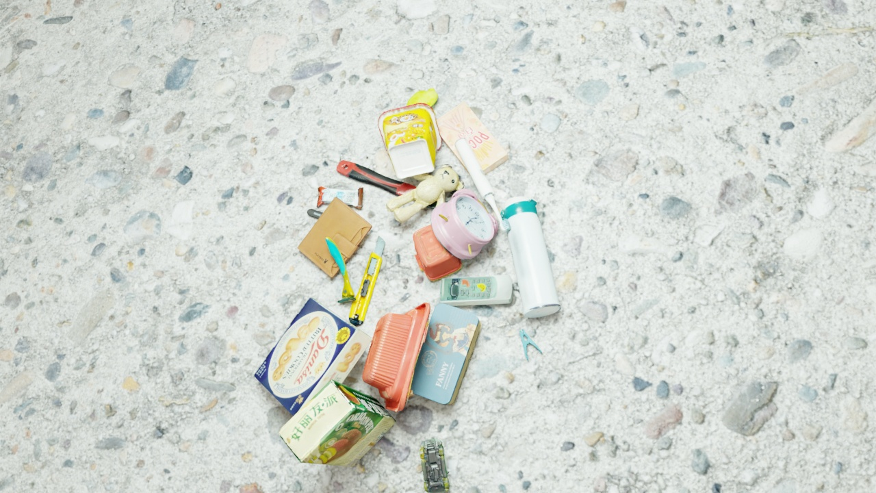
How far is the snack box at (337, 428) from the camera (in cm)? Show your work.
Edges: (369, 395), (301, 462)
Real size across the line of sight ≈ 15.4 cm
Apparent size = √((369 - 301)² + (462 - 395)²) = 95 px
Focal length ≈ 630 px
Depth = focal length × real size / apparent size = 630 × 15.4 / 95 = 102.1 cm
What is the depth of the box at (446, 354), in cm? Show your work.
Edges: (459, 308), (429, 400)
Real size across the line of sight ≈ 17.2 cm
Apparent size = √((459 - 429)² + (400 - 308)²) = 97 px
Depth = focal length × real size / apparent size = 630 × 17.2 / 97 = 111.7 cm
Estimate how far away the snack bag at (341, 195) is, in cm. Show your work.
Edges: (318, 196), (363, 198)
Real size across the line of sight ≈ 9.2 cm
Apparent size = √((363 - 318)² + (198 - 196)²) = 45 px
Depth = focal length × real size / apparent size = 630 × 9.2 / 45 = 128.8 cm
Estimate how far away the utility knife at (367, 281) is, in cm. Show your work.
Edges: (381, 237), (354, 325)
Real size across the line of sight ≈ 17.8 cm
Apparent size = √((381 - 354)² + (325 - 237)²) = 92 px
Depth = focal length × real size / apparent size = 630 × 17.8 / 92 = 121.9 cm
